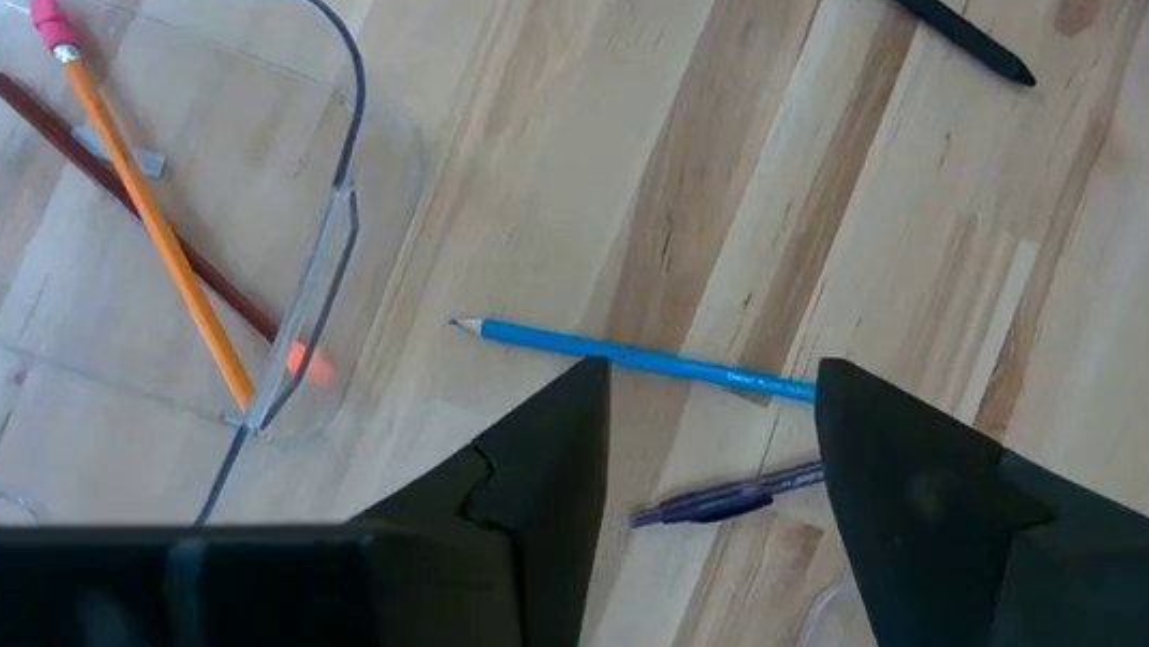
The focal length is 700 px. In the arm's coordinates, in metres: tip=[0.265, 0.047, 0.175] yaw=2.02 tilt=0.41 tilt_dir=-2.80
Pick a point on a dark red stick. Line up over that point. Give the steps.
Dark red stick: pixel (76, 151)
Where the gripper would land: (667, 341)
Error right in the image ≈ -0.248 m
Error up in the image ≈ 0.080 m
Image right, in the arm's axes = (cos(yaw), sin(yaw)) = (cos(2.02), sin(2.02)) = (-0.434, 0.901)
Image up, in the arm's axes = (-sin(yaw), cos(yaw)) = (-0.901, -0.434)
Move = error right · image right + error up · image up = -0.248 · (-0.434, 0.901) + 0.080 · (-0.901, -0.434) = (0.036, -0.258) m
Goal = tip + move = (0.265, 0.047) + (0.036, -0.258) = (0.301, -0.211) m
Length of the move = √(0.036² + (-0.258)²) = 0.260 m
Lined up before the move (within 0.02 m)? 0.260 ≥ 0.02, so no
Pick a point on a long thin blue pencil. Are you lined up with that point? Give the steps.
Long thin blue pencil: pixel (632, 353)
Where the gripper would land: (667, 341)
Error right in the image ≈ -0.015 m
Error up in the image ≈ -0.005 m
Image right, in the arm's axes = (cos(yaw), sin(yaw)) = (cos(2.02), sin(2.02)) = (-0.434, 0.901)
Image up, in the arm's axes = (-sin(yaw), cos(yaw)) = (-0.901, -0.434)
Move = error right · image right + error up · image up = -0.015 · (-0.434, 0.901) + (-0.005) · (-0.901, -0.434) = (0.011, -0.011) m
Goal = tip + move = (0.265, 0.047) + (0.011, -0.011) = (0.276, 0.036) m
Length of the move = √(0.011² + (-0.011)²) = 0.016 m
Lined up (within 0.02 m)? 0.016 < 0.02, so yes
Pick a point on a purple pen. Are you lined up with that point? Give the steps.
Purple pen: pixel (726, 495)
Where the gripper would land: (667, 341)
Error right in the image ≈ 0.026 m
Error up in the image ≈ -0.067 m
Image right, in the arm's axes = (cos(yaw), sin(yaw)) = (cos(2.02), sin(2.02)) = (-0.434, 0.901)
Image up, in the arm's axes = (-sin(yaw), cos(yaw)) = (-0.901, -0.434)
Move = error right · image right + error up · image up = 0.026 · (-0.434, 0.901) + (-0.067) · (-0.901, -0.434) = (0.049, 0.053) m
Goal = tip + move = (0.265, 0.047) + (0.049, 0.053) = (0.314, 0.100) m
Length of the move = √(0.049² + 0.053²) = 0.072 m
Lined up (within 0.02 m)? 0.072 ≥ 0.02, so no
